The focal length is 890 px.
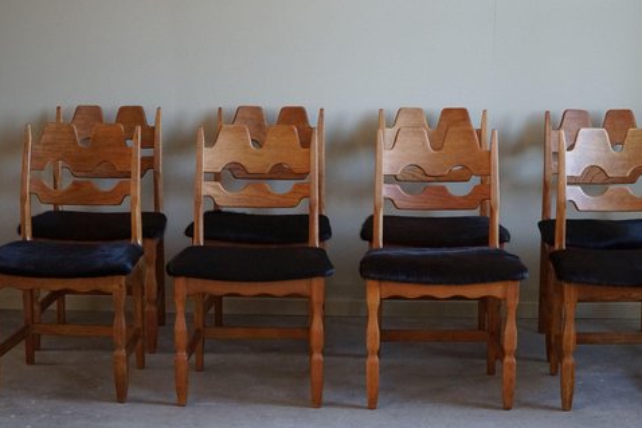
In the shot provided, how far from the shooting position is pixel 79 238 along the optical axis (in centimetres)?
405

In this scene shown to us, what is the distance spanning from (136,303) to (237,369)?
0.53 meters

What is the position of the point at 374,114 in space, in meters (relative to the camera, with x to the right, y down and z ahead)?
(0.28, -0.52, 4.66)

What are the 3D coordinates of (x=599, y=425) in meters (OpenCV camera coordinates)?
(1.06, 0.81, 3.34)

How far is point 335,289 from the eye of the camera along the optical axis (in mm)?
4805

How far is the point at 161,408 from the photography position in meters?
3.54

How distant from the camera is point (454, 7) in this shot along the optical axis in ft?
15.0

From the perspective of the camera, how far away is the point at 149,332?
4.16 metres

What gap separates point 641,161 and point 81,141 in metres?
2.76

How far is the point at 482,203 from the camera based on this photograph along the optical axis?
4342mm

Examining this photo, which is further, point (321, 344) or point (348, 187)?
point (348, 187)

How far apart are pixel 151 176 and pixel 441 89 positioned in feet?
5.25

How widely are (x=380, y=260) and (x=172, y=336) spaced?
1.42 metres

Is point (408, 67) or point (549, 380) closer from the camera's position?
point (549, 380)

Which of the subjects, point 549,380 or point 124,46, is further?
point 124,46

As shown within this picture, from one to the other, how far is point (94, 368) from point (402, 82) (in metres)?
2.08

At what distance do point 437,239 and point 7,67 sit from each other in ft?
8.20

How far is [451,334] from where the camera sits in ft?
12.5

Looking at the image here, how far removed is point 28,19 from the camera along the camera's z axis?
4.73m

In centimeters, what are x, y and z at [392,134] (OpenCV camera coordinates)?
(35, -39, 437)

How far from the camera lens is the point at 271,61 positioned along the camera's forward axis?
4660 millimetres
